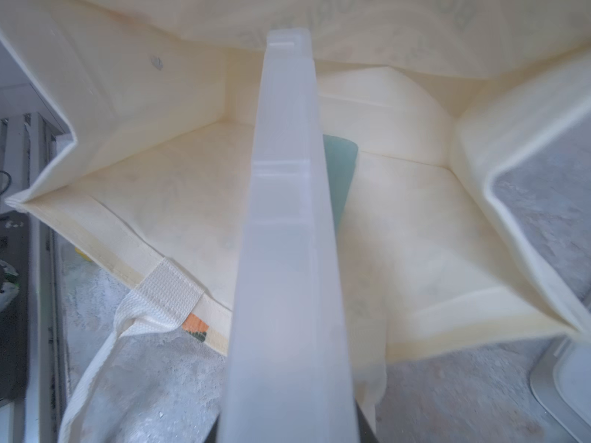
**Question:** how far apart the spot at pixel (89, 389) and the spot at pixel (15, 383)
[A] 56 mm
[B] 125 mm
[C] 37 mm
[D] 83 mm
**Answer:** A

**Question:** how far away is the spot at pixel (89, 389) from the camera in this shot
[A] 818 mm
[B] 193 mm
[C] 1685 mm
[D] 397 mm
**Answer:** B

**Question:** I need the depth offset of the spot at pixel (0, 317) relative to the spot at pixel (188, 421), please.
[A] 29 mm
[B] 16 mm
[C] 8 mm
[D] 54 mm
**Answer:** A

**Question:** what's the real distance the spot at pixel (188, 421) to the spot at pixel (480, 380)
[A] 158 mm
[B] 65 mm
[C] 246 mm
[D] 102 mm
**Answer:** C

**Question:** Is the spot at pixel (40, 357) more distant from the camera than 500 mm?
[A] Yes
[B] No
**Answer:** B

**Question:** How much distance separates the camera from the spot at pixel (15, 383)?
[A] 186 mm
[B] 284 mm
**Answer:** A

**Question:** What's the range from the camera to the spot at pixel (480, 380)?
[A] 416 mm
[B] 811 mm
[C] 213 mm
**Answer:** C

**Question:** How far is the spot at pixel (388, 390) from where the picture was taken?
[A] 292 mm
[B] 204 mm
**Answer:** B

